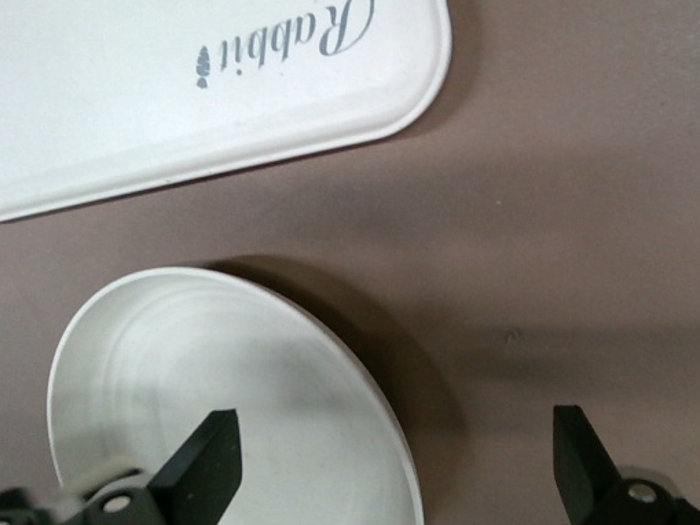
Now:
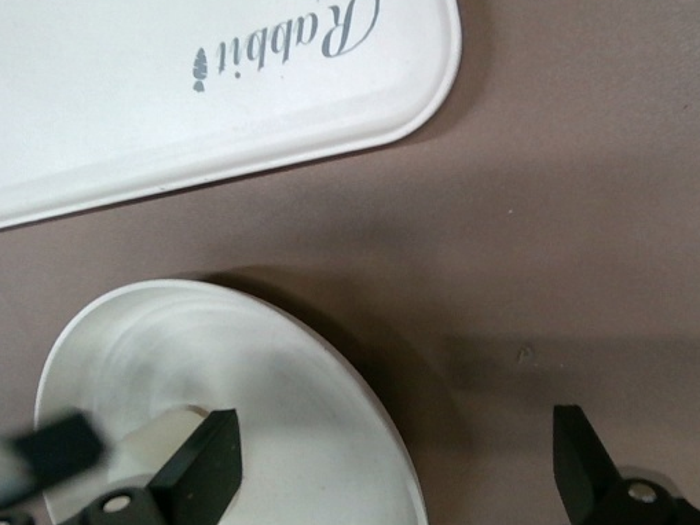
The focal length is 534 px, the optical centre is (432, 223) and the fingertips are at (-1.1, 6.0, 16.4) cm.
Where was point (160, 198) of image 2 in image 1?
[165, 190]
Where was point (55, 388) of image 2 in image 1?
[66, 373]
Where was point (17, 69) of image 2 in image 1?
[25, 65]
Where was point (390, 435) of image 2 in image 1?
[388, 418]
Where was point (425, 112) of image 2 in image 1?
[418, 108]
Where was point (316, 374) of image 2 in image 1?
[317, 359]
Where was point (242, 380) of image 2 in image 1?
[245, 364]
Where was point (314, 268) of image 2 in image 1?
[314, 257]
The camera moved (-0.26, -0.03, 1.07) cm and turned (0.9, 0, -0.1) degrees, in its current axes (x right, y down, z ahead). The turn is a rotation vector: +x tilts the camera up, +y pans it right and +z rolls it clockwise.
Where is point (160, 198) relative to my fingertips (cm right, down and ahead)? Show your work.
Match in image 1: (165, 190)
Lens distortion: small
Without the rotation = (165, 190) rotated by (-0.9, 0, 0.1) degrees = (165, 198)
Parallax in x = 165 - 160 = 5 px, too small to triangulate
Depth by eye ≈ 23.7 cm
Right of the camera = (x - centre x) · depth / focal length = (160 - 432) · 23.7 / 534 = -12.1 cm
Down from the camera = (y - centre y) · depth / focal length = (198 - 223) · 23.7 / 534 = -1.1 cm
From the fingertips = (right, down, depth) - fingertips = (-12.1, -1.1, 23.7) - (-1.1, 6.0, 16.4) = (-11.0, -7.1, 7.3) cm
Between the fingers? no
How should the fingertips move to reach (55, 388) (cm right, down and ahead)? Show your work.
Match in image 1: (66, 373)
Lens distortion: small
Without the rotation = (66, 373) rotated by (-0.9, 0, 0.1) degrees = (64, 381)
Parallax in x = 64 - 55 = 9 px, too small to triangulate
Depth by eye ≈ 25.2 cm
Right of the camera ≈ -18.0 cm
Down from the camera ≈ 7.9 cm
From the fingertips = (right, down, depth) - fingertips = (-18.0, 7.9, 25.2) - (-1.1, 6.0, 16.4) = (-16.9, 1.9, 8.8) cm
Between the fingers? no
